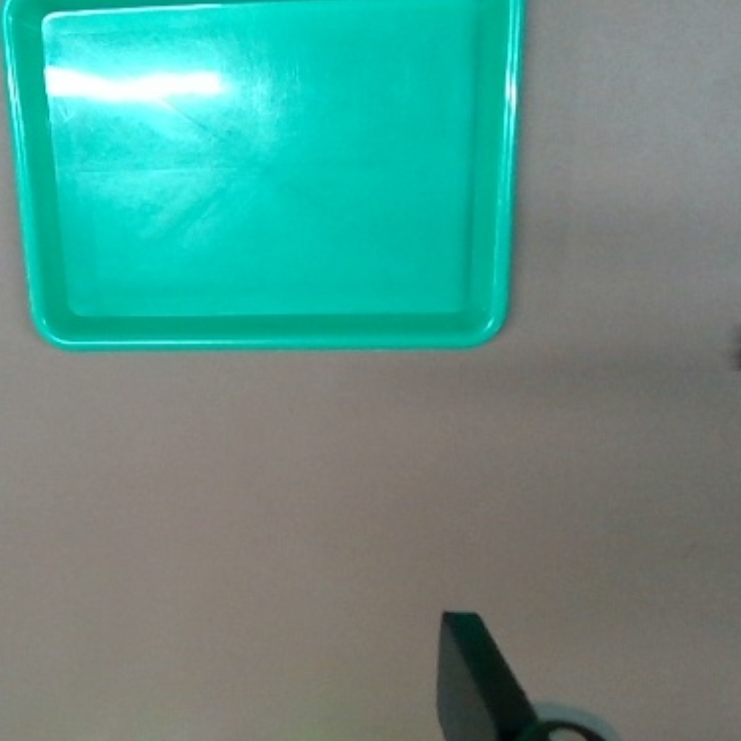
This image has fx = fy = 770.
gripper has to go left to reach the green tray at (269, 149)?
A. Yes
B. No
B. No

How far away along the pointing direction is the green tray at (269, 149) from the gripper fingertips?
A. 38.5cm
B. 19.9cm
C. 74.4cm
A. 38.5cm

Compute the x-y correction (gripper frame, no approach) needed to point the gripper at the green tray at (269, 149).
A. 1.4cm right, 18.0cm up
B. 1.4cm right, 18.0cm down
A. 1.4cm right, 18.0cm up

